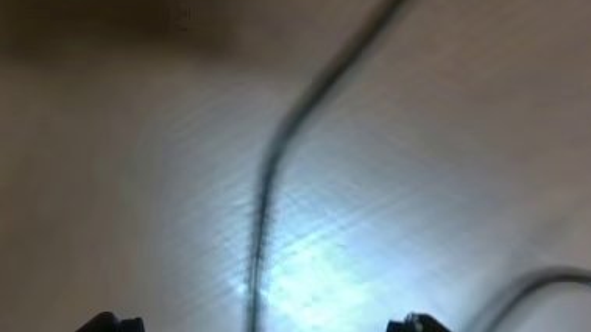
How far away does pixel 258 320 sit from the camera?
0.20m

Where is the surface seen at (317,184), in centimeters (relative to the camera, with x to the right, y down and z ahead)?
(0.8, 0.7, 18.6)

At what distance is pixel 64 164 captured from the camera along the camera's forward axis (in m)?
0.17

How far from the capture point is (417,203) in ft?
0.64

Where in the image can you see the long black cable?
(261, 257)

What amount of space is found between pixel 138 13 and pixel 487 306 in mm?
176

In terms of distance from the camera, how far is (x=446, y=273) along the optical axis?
205 mm

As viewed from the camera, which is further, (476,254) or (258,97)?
(476,254)

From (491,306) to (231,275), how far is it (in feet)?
0.36

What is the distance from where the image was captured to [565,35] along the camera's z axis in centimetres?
18.8

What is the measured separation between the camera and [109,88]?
0.540 feet

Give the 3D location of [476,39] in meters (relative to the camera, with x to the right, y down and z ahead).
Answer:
(0.064, -0.045, 0.183)

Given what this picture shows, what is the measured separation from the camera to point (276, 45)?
17.1 cm

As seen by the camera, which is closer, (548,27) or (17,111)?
(17,111)

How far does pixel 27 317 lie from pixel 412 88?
0.16 m

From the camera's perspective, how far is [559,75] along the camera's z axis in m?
0.19

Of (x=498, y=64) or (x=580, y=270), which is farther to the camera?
(x=580, y=270)
